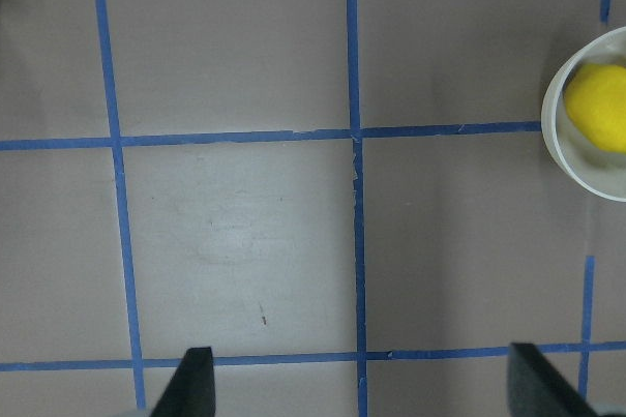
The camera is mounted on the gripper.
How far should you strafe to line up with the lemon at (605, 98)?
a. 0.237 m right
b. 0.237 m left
a. 0.237 m right
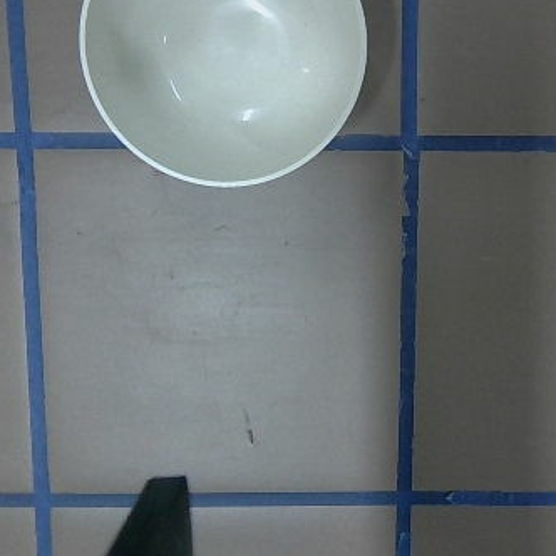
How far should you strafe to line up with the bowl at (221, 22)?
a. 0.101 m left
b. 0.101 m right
a. 0.101 m left
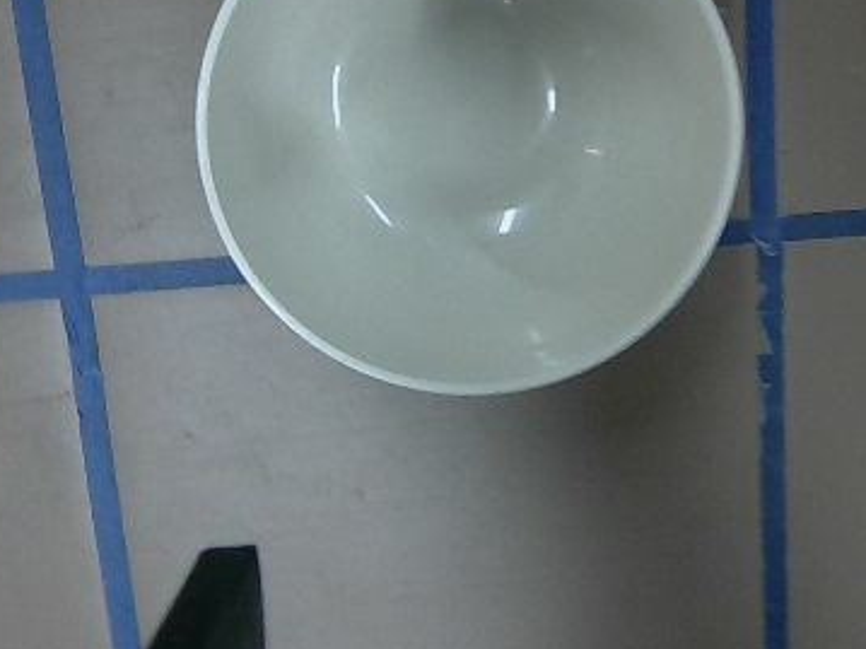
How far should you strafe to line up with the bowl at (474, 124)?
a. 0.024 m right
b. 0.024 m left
b. 0.024 m left
